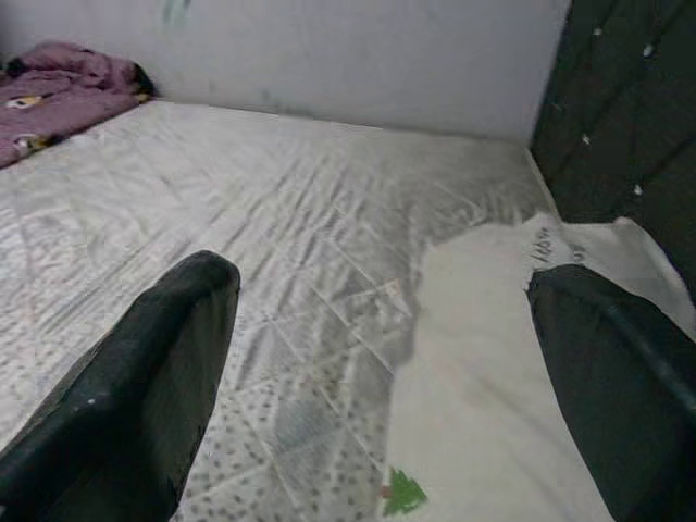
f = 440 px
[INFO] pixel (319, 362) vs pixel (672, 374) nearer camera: pixel (672, 374)
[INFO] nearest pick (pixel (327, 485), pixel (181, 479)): pixel (181, 479)
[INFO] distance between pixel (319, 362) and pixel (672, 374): 22.5 in
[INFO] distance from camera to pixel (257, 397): 21.9 in
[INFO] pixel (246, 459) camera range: 19.2 in
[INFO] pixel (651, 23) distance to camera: 28.3 in
